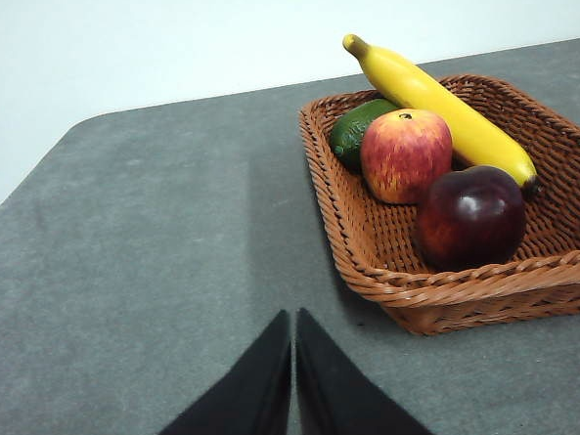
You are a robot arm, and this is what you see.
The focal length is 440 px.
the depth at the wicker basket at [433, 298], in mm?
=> It's about 207 millimeters away.
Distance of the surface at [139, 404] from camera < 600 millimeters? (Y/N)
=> Y
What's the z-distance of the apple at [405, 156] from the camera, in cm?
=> That's 31.9 centimeters.
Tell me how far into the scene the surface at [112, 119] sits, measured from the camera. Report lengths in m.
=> 0.688 meters, roughly.
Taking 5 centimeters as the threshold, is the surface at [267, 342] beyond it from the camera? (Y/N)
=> Y
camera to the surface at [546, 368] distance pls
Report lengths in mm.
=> It's roughly 232 millimeters from the lens.
